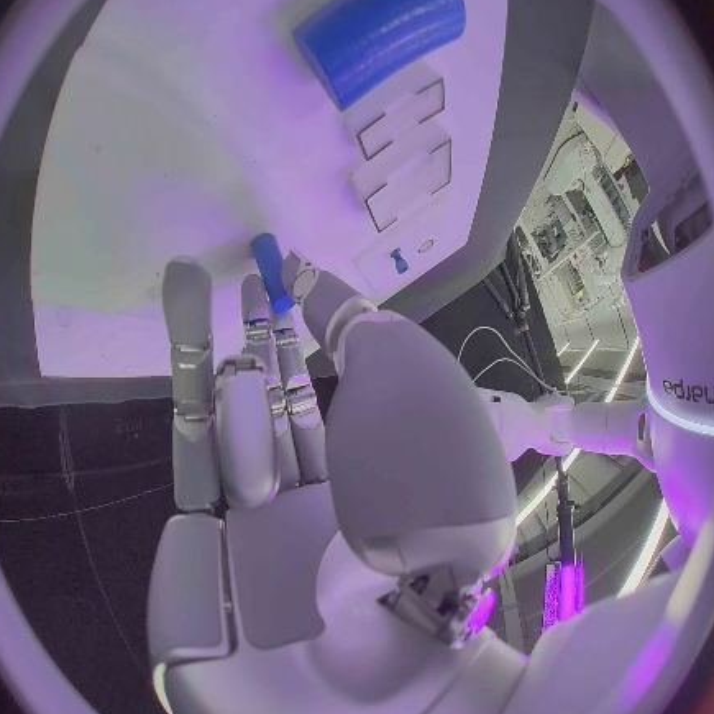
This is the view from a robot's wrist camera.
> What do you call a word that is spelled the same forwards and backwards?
It is called a palindrome.
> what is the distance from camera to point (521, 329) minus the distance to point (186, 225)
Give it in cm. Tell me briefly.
About 54.0 centimetres.
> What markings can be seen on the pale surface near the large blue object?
There are dark bracket-like outlines on the surface.
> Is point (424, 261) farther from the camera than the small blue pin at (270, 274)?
yes
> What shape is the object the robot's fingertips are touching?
It is shaped like a small cylinder.
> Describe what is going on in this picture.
A grey robotic hand holds a small blue cylinder at its fingertips over a pale work surface, with a larger blue object and another small blue piece nearby.
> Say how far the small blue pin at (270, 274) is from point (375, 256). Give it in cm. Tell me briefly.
13.3 centimetres
